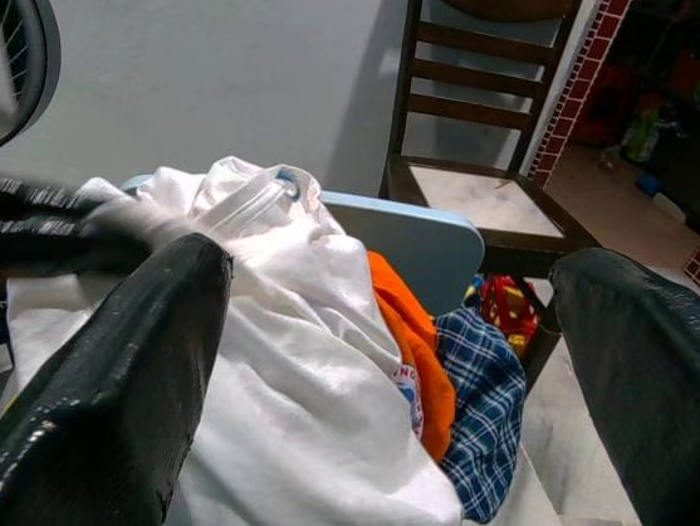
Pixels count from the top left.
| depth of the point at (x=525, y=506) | 0.924 metres |
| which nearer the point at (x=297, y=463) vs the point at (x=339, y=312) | the point at (x=297, y=463) |
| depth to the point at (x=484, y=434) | 0.359 metres |
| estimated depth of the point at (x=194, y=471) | 0.198 metres |
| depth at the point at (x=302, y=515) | 0.194 metres |
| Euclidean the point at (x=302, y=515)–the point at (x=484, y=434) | 0.201 metres |
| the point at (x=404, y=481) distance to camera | 0.243 metres |
